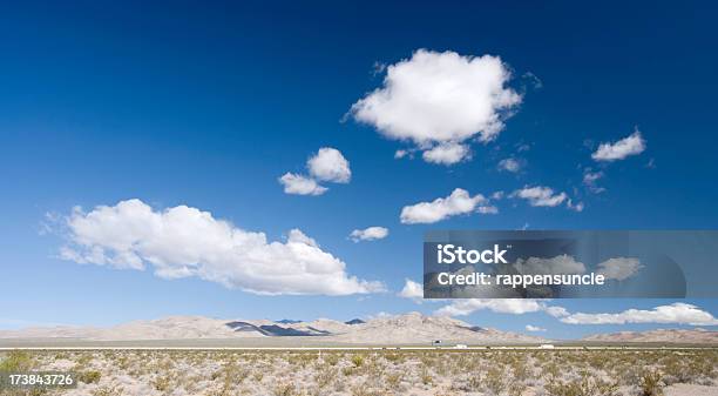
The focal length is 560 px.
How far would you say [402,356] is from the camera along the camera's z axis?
53156 millimetres

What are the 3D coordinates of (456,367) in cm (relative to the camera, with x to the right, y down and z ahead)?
(662, 1142, 3766)

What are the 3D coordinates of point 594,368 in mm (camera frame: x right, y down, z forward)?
(16572, 11985, 39250)

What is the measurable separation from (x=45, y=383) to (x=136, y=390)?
4082 millimetres

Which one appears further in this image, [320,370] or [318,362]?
[318,362]

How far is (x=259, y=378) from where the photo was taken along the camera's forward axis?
30000 mm

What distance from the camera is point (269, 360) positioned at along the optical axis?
1933 inches

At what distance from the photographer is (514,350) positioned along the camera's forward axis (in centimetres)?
7725

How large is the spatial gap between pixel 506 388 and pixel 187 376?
17.7 meters

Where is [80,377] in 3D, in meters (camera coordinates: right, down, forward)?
(-14.54, 9.36, 29.06)

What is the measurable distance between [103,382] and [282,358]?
21.4 meters

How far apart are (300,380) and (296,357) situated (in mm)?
21633

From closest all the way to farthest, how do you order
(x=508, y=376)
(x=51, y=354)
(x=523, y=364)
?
(x=508, y=376) → (x=523, y=364) → (x=51, y=354)

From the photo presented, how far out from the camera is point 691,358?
51.1 metres

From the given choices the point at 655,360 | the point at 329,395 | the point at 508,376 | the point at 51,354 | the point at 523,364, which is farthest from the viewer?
the point at 51,354

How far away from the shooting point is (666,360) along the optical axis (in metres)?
48.4

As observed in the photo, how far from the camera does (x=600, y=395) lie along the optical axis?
76.3 feet

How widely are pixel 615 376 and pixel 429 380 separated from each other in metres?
11.0

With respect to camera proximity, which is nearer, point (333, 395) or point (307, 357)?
point (333, 395)

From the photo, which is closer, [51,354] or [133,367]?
[133,367]

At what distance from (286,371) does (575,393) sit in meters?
18.5

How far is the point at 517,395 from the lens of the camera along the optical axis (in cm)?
2334

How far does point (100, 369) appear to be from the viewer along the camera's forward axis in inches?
1503
